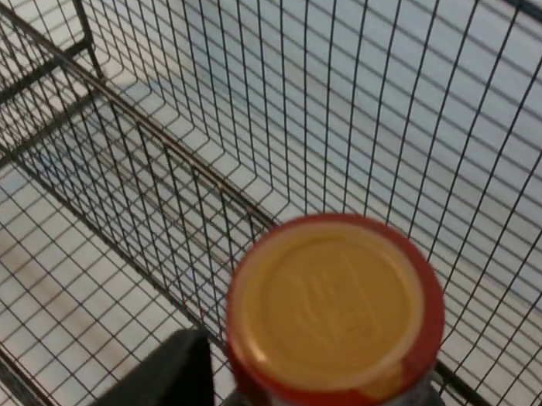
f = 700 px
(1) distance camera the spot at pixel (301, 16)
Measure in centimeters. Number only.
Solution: 36.7
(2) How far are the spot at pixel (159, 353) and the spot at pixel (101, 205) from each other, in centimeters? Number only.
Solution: 36.3
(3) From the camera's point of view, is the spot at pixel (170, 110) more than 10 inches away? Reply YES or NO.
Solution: YES
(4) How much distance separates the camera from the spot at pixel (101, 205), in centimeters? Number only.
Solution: 45.7
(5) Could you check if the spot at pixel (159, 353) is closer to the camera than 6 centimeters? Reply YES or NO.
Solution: NO
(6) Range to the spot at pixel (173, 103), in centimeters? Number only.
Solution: 50.7
